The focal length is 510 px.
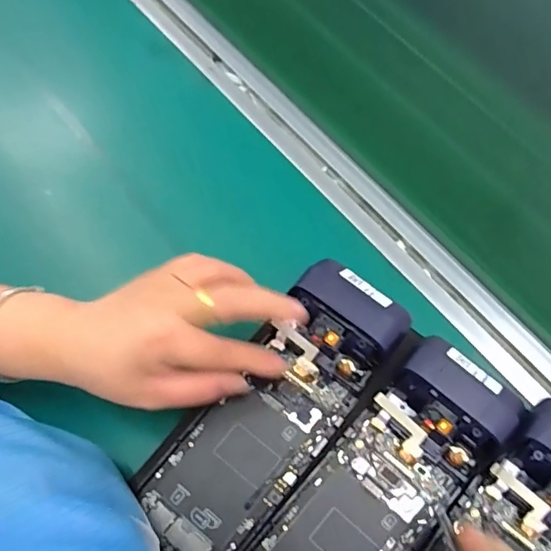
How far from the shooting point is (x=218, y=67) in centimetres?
52.3

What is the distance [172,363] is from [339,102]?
397 millimetres

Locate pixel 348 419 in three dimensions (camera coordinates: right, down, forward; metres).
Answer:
(0.051, 0.101, 0.341)

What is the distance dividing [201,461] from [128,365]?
0.093 m

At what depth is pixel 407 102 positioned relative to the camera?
51.7cm

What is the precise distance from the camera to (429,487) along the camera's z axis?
317 mm

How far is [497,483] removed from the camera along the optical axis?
11.96 inches

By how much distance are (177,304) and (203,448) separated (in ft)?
0.360

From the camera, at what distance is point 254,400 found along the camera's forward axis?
353 millimetres

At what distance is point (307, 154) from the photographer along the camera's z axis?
476 mm

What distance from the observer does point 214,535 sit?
0.317 m

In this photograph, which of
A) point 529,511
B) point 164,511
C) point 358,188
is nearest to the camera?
point 529,511

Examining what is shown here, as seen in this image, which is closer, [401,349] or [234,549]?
[234,549]

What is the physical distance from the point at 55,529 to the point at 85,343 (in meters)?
0.101

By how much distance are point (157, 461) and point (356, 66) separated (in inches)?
17.27

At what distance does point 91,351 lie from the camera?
0.975ft

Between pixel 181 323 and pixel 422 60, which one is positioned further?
pixel 422 60

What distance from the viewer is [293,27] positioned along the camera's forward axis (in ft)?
2.047

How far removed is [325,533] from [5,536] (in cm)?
18.4

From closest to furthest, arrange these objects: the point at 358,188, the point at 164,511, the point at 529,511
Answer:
1. the point at 529,511
2. the point at 164,511
3. the point at 358,188

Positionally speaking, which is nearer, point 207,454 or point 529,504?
point 529,504

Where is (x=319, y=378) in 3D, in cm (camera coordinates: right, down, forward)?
(3.3, 7.4, 35.4)

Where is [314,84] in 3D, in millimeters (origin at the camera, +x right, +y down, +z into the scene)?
(48, -213, 610)
